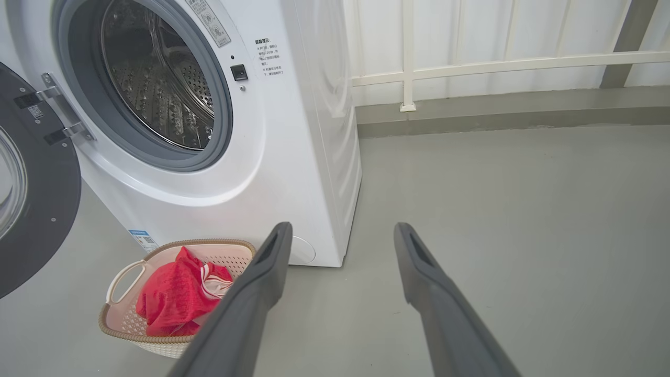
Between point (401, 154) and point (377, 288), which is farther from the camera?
point (401, 154)

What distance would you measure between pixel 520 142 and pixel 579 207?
1.130 ft

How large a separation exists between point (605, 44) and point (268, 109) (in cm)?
116.5

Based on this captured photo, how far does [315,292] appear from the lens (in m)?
0.54

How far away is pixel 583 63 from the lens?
2.746ft

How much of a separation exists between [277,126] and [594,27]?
1122mm

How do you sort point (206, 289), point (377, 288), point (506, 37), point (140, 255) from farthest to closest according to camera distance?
point (506, 37) > point (140, 255) > point (377, 288) > point (206, 289)

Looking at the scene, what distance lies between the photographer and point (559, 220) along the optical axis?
0.58 m

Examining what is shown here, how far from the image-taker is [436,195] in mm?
729

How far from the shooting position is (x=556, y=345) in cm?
38.0

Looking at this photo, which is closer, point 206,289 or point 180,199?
point 206,289

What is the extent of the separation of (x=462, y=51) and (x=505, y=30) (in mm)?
149

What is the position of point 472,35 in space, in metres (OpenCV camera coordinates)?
(0.491, -0.543, 0.912)

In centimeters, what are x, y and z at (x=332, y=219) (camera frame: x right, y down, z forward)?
(-0.6, 6.3, 49.5)

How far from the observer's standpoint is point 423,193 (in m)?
0.74

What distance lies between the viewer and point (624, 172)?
0.67 meters

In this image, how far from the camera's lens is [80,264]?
30.03 inches

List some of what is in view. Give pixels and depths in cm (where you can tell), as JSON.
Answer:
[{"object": "basket", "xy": [125, 272], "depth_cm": 50.1}, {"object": "white railing", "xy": [471, 68], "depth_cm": 94.8}, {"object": "open door", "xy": [31, 188]}]
